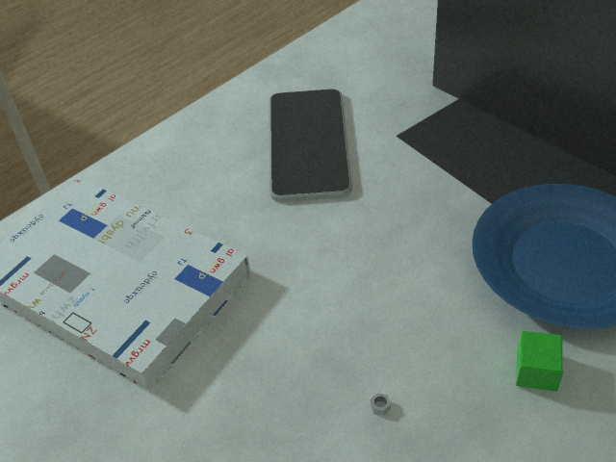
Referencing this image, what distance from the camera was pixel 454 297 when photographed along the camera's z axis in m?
0.616

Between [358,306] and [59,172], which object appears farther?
[59,172]

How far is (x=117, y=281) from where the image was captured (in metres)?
0.617

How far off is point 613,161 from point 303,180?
0.888 feet

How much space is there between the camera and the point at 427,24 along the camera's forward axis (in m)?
0.878

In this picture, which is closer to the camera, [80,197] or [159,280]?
[159,280]

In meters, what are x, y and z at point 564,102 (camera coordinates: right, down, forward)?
(0.224, -0.112, 0.690)

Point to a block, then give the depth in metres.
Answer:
(539, 361), 0.543 metres

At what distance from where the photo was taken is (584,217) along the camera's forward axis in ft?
2.145

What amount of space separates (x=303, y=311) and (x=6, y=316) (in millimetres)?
239

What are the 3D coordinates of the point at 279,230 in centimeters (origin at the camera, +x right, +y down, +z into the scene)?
(-2.4, 0.0, 67.8)

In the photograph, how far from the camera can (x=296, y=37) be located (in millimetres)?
2456

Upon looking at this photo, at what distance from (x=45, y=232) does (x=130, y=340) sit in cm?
14.4

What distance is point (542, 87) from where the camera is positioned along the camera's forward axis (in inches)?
27.49

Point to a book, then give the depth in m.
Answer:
(116, 280), 0.618 m

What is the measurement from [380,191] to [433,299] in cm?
12.8

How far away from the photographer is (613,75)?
0.638 m

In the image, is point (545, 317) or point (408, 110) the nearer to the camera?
point (545, 317)

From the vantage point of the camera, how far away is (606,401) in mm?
546
